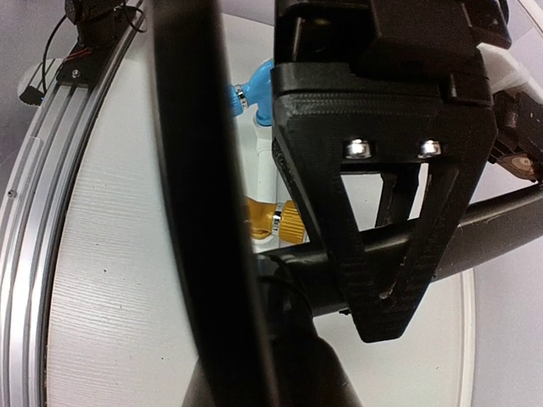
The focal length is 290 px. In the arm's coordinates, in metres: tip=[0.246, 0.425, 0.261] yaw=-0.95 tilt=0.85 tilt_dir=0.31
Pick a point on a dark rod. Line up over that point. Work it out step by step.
Dark rod: pixel (484, 224)
Going straight down, the gripper lands at: (195, 315)
Offset right in the picture ≈ 0.077 m
Offset up in the picture ≈ 0.040 m
Picture right, in the arm's axes = (cos(yaw), sin(yaw)) = (cos(-0.95), sin(-0.95)) = (0.582, -0.813)
Picture up, in the arm's axes = (-sin(yaw), cos(yaw)) = (0.813, 0.582)
Move = offset right × picture right + offset up × picture up = 0.077 × (0.582, -0.813) + 0.040 × (0.813, 0.582) = (0.077, -0.039) m
Goal = tip + move = (0.246, 0.425) + (0.077, -0.039) = (0.323, 0.386) m
Distance to move = √(0.077² + (-0.039)²) = 0.086 m
Lined up before the move (within 0.02 m)? 0.086 ≥ 0.02, so no
